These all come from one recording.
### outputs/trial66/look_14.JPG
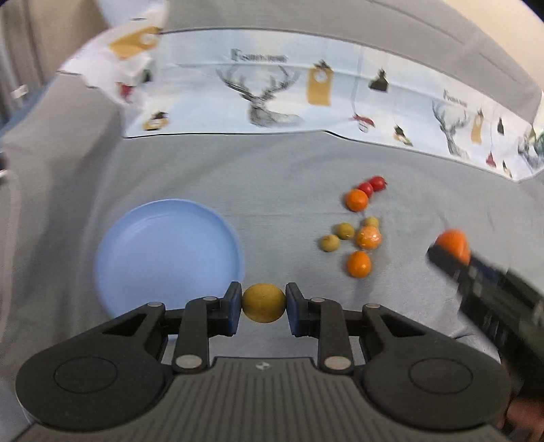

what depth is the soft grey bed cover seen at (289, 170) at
44.2 centimeters.
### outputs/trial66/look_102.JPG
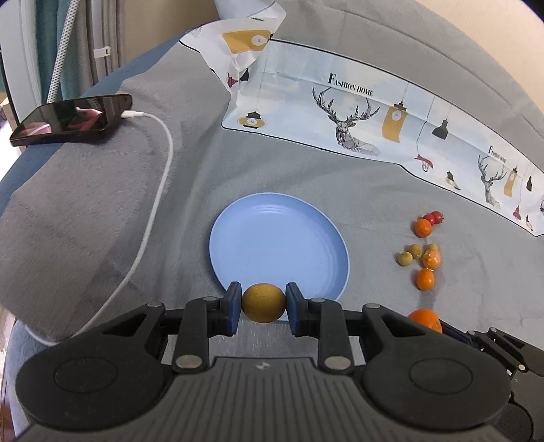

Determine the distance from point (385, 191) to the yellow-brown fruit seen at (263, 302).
45.6 centimeters.
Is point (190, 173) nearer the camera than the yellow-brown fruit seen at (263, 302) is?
No.
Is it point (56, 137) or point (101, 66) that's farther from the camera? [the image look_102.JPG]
Point (101, 66).
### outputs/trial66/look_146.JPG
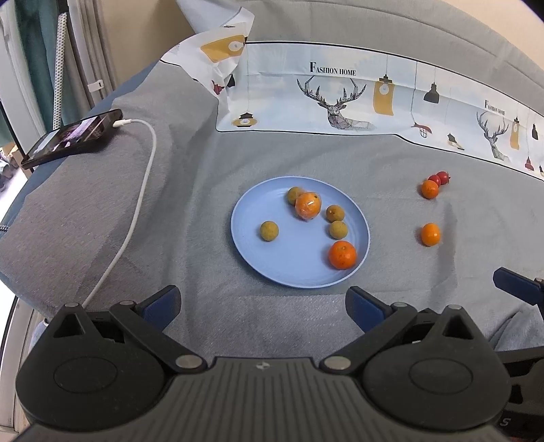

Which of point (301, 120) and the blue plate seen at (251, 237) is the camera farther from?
Point (301, 120).
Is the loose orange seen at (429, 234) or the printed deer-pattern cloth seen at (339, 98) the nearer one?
The loose orange.
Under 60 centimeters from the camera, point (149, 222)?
Yes.
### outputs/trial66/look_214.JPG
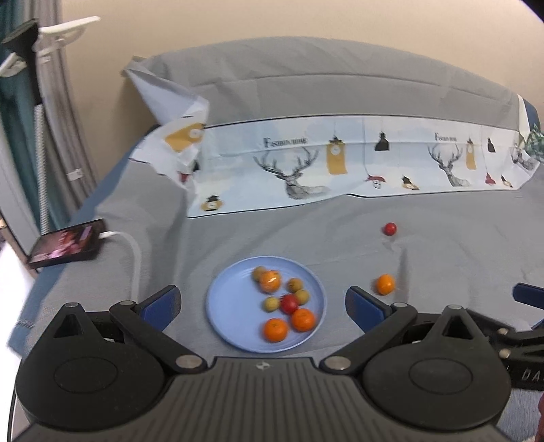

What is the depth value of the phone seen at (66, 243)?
28.8 centimeters.
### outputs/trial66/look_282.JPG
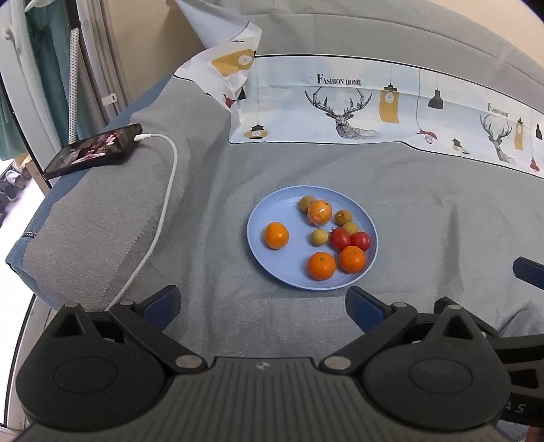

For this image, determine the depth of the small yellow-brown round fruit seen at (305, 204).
40.1 centimeters.
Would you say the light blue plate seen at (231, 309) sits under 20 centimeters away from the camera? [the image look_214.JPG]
No.
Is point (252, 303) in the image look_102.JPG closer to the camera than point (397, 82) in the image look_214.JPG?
Yes.
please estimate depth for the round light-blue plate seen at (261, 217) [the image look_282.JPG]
39.5 centimeters.
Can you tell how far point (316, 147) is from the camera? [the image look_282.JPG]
54.5 centimeters.
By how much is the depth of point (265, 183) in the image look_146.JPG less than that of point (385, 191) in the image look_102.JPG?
10.2 centimeters.
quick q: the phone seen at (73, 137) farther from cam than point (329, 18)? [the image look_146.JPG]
No.
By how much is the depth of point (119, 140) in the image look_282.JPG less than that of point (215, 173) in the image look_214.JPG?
45.5 centimeters.
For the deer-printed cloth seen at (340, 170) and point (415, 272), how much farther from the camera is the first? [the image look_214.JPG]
29.7 centimeters.
